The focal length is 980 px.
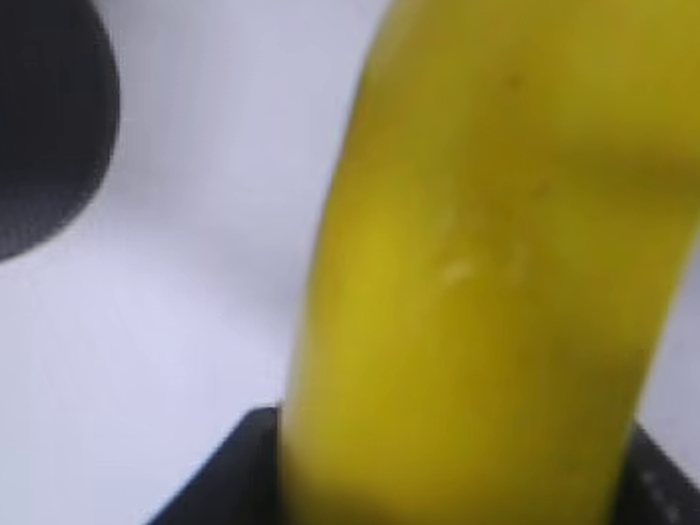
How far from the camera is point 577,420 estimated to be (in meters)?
0.082

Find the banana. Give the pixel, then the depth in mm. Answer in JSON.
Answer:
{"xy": [533, 174], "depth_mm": 73}

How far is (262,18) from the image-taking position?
200 millimetres

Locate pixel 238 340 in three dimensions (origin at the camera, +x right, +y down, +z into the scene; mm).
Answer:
(-24, 17, 213)

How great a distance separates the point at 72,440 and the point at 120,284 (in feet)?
0.120

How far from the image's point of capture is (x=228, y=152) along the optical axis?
20.6 cm

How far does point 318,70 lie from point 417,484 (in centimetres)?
13.4

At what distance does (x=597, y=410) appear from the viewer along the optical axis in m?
0.083

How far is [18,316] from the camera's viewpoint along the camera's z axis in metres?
0.218

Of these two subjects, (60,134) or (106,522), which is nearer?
(60,134)

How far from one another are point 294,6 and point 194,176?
0.041 m

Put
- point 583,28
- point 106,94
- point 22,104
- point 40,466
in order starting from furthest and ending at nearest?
1. point 40,466
2. point 106,94
3. point 22,104
4. point 583,28

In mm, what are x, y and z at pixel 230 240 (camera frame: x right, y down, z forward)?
(-25, -5, 209)

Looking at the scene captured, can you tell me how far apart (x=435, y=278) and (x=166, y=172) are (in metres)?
0.141

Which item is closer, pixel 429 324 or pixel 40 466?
pixel 429 324

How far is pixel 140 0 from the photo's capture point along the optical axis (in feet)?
0.662

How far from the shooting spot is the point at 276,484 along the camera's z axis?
0.328ft

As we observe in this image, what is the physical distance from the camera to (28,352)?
21.9cm
